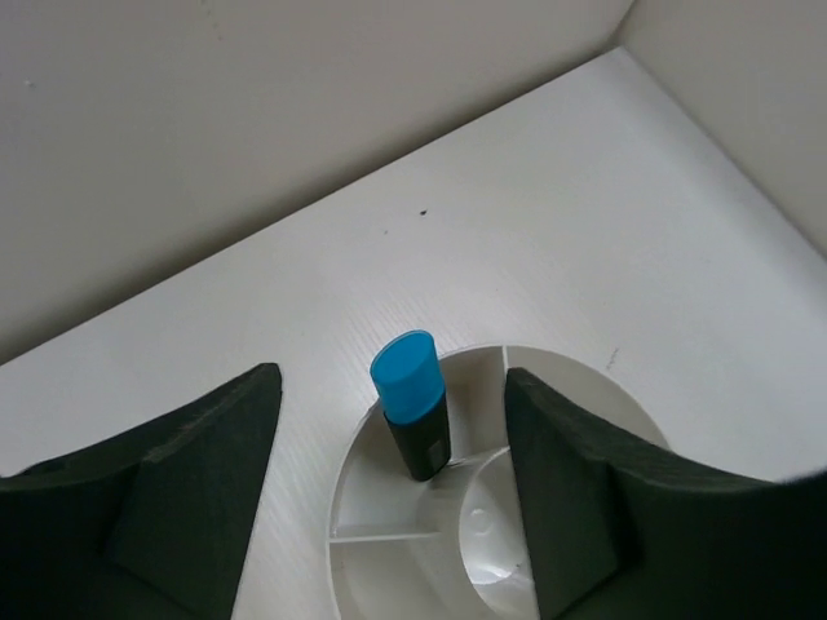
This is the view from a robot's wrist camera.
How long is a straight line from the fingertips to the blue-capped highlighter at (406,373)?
Something like 2.0 cm.

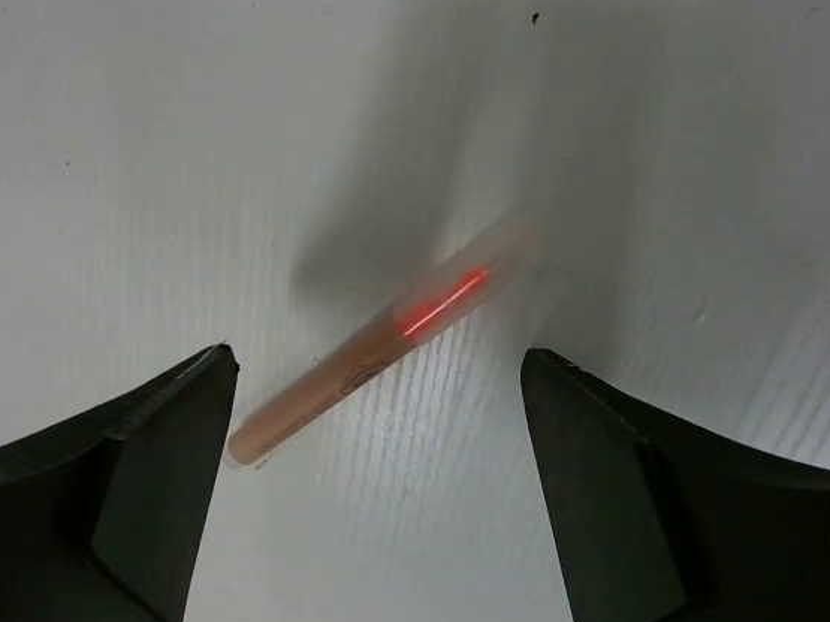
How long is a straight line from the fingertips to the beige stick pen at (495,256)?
Something like 4.0 cm.

